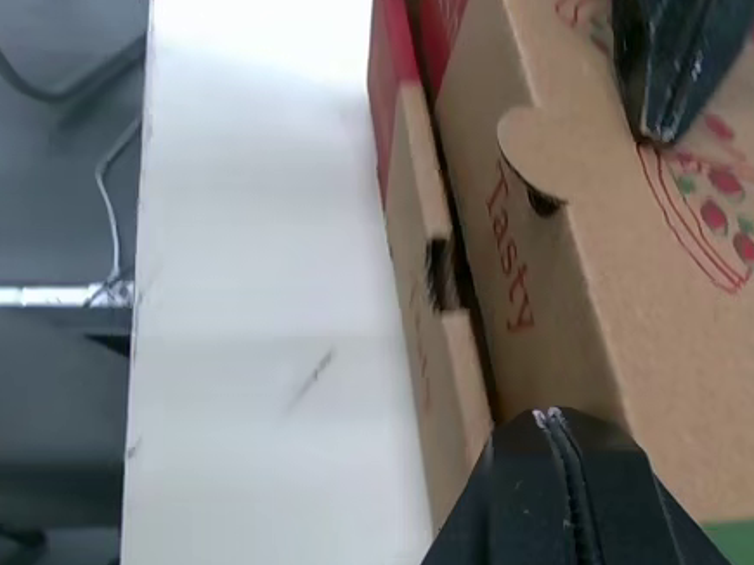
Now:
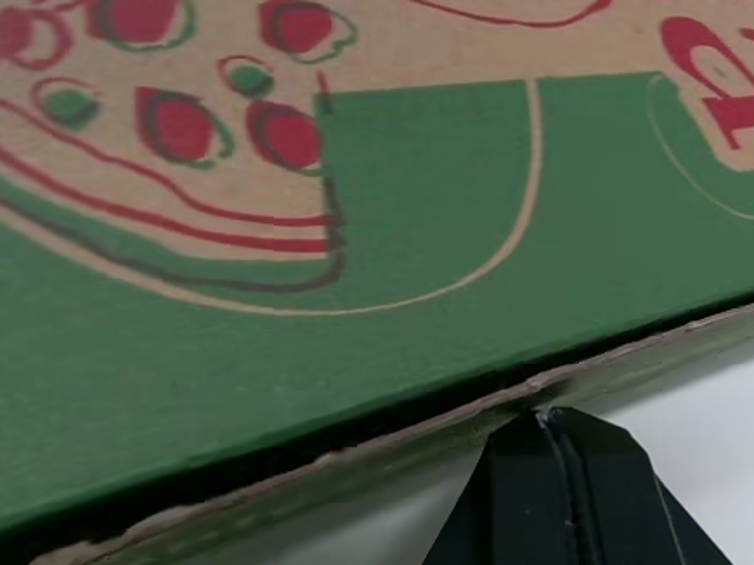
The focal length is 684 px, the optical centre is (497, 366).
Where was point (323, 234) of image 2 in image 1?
out of view
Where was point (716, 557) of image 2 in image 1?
on the gripper
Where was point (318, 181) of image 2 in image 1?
out of view
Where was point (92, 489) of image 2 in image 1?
out of view
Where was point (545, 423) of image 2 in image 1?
on the gripper
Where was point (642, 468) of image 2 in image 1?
on the gripper
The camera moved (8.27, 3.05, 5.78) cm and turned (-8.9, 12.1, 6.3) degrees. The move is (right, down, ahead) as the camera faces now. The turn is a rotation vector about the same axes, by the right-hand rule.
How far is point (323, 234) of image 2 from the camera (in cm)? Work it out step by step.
In image 1: out of view, so can't triangulate
Depth ≈ 7.7 cm
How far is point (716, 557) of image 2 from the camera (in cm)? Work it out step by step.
In image 1: it moves with the camera, so can't triangulate
Depth ≈ 6.8 cm
